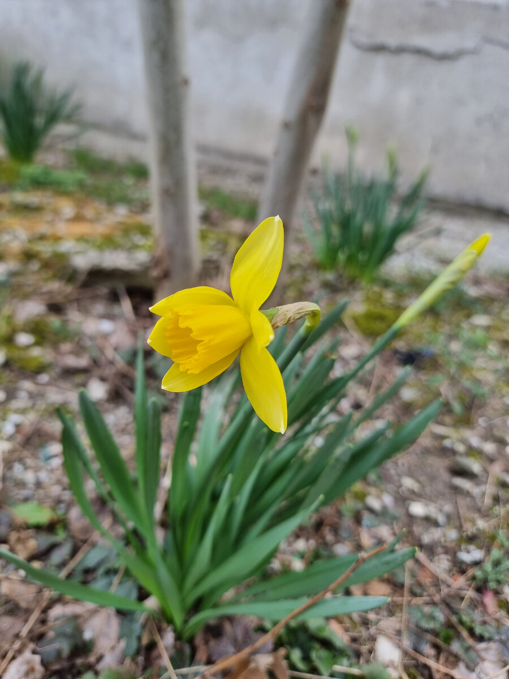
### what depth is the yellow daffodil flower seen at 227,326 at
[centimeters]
20.2 centimeters

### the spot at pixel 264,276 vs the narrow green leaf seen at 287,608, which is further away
The narrow green leaf seen at 287,608

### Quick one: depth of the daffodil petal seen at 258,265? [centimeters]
19.7 centimeters

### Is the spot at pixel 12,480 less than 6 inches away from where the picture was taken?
Nope

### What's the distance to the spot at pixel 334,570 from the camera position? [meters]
0.248 meters

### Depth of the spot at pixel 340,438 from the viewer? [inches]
10.4 inches

